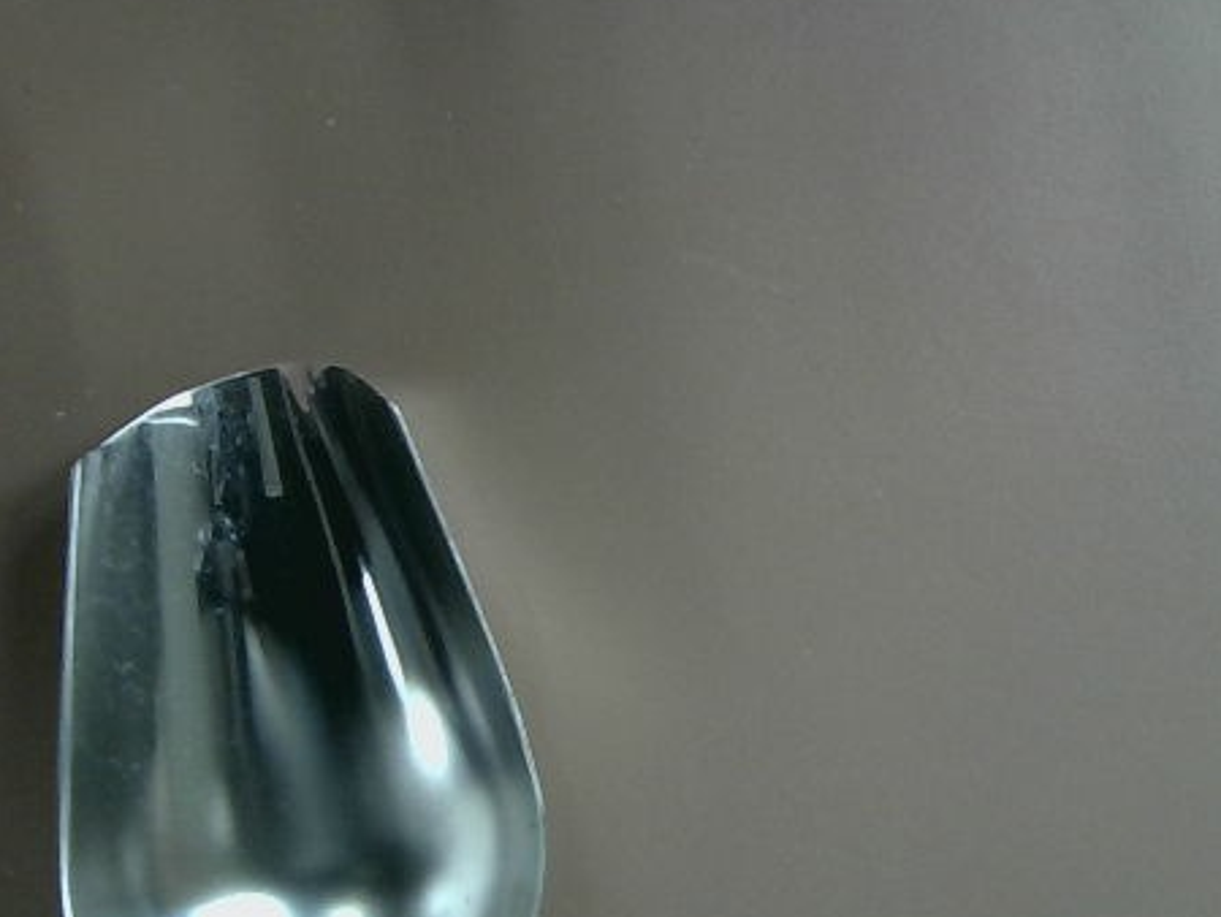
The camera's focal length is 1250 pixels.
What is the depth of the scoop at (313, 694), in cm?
25.8
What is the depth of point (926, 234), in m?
0.280
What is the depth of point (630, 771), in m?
0.289
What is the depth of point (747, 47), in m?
0.277
